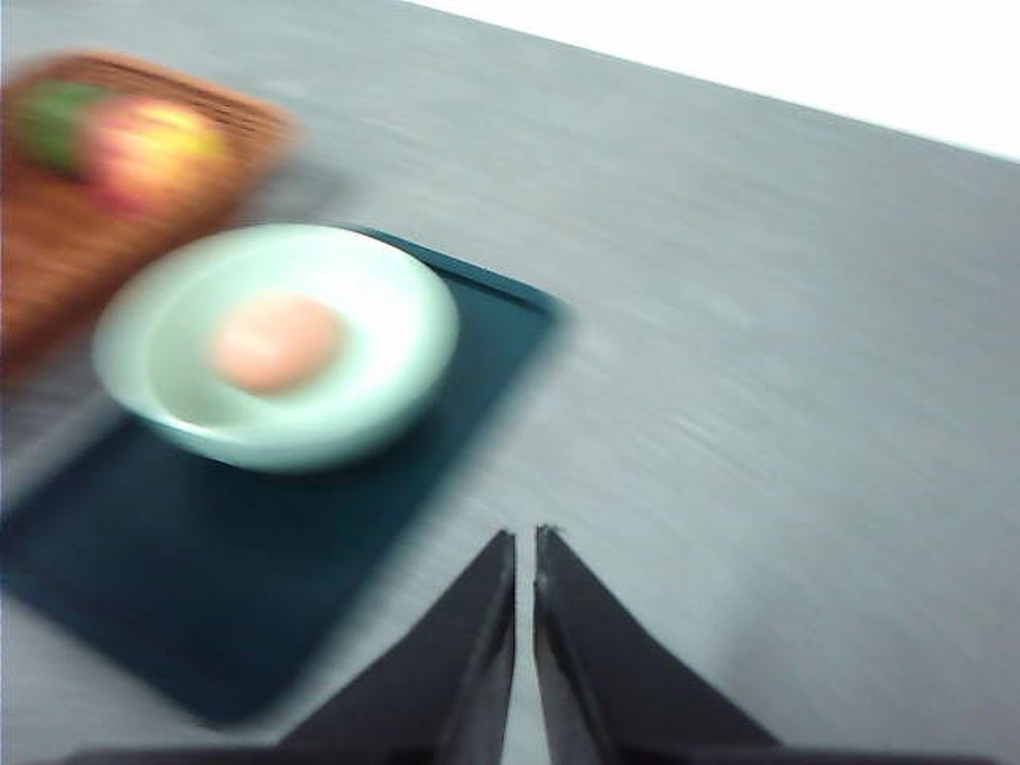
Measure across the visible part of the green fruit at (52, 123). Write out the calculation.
True span: about 5.2 cm
Endpoints: (36, 161), (70, 82)
Span in pixels = sqrt((70 - 36)^2 + (161 - 82)^2) = 86 px
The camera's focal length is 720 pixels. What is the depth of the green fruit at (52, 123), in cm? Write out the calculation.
Depth = focal length * true span / span in pixels = 720 * 5.2 / 86 = 43.5 cm
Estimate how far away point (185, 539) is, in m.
0.31
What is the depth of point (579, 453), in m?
0.35
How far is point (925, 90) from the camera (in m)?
0.56
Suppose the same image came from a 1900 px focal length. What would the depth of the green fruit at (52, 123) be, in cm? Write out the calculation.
Depth = focal length * true span / span in pixels = 1900 * 5.2 / 86 = 114.9 cm
